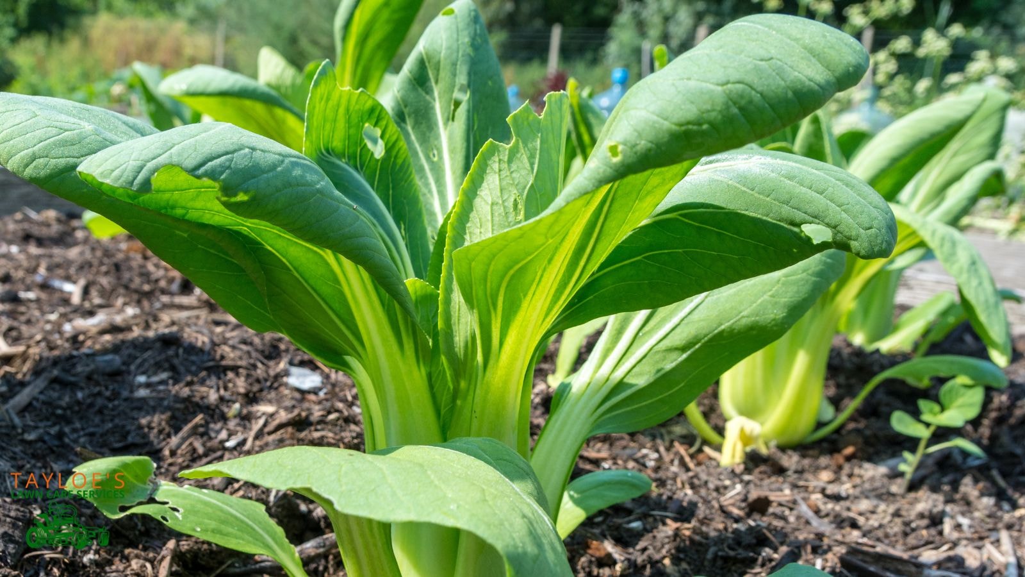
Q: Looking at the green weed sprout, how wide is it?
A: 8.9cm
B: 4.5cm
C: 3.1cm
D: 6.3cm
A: B
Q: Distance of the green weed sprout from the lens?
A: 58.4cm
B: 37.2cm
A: A
